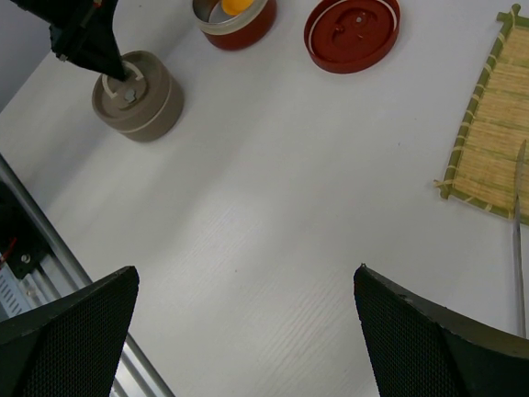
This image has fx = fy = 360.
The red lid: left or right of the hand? right
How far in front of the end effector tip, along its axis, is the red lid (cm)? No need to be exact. 40
